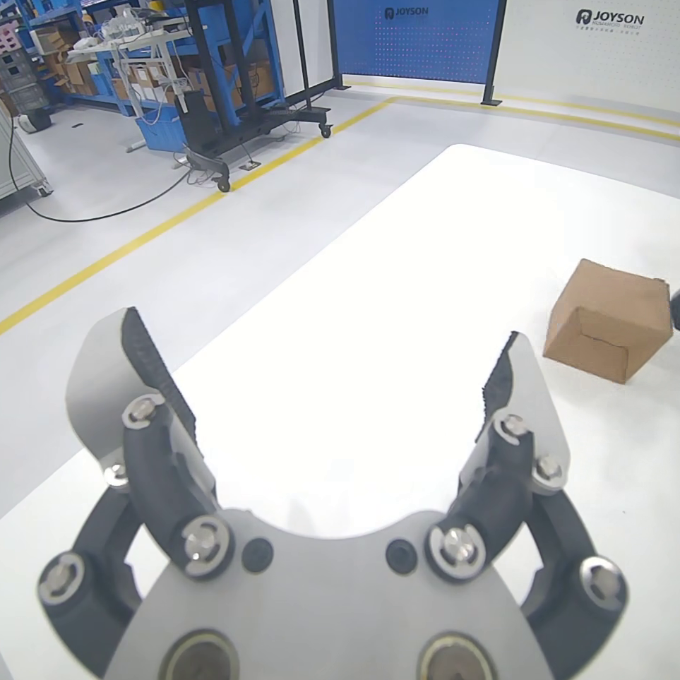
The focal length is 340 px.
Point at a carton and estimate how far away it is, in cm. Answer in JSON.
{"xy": [609, 327], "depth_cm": 30.4}
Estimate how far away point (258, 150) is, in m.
2.428
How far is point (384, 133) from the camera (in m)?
2.445
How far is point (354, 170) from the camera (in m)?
2.070
